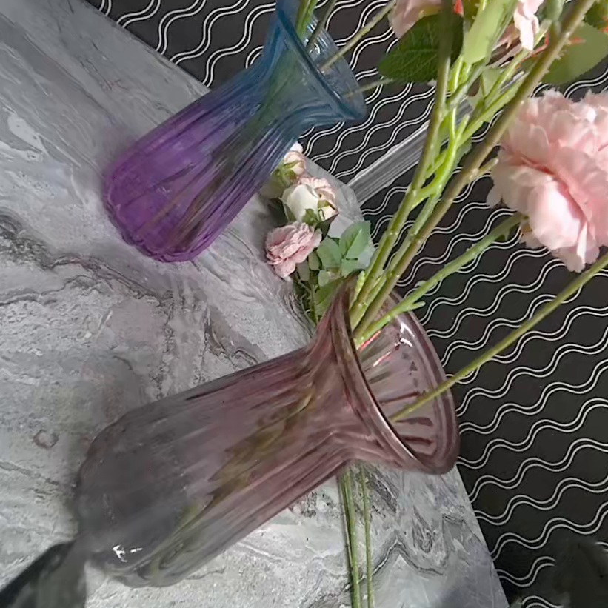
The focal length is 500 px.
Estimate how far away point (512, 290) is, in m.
0.825
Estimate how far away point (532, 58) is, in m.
0.237
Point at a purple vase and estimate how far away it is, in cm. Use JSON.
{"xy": [212, 458], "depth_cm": 25.4}
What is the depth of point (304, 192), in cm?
64.2
